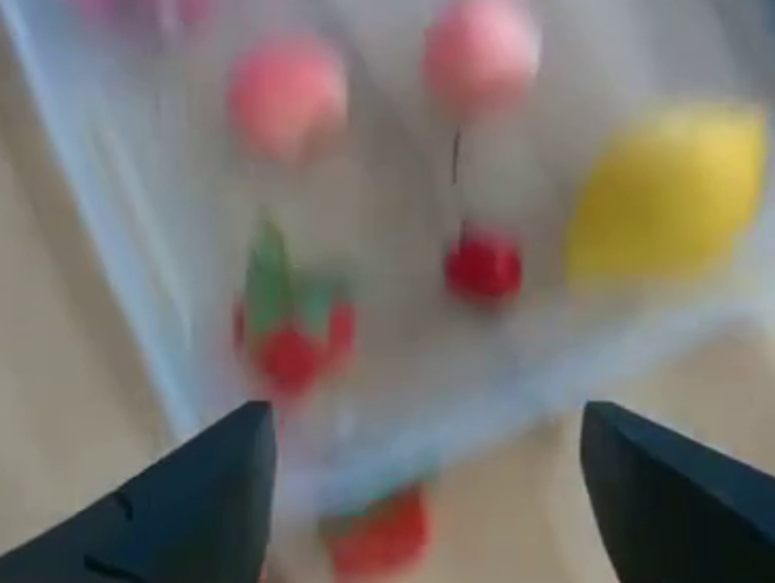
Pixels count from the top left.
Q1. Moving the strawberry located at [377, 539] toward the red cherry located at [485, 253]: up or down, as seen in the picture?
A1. up

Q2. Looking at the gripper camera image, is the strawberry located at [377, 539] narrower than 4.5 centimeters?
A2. yep

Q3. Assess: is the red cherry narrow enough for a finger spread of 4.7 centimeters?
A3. yep

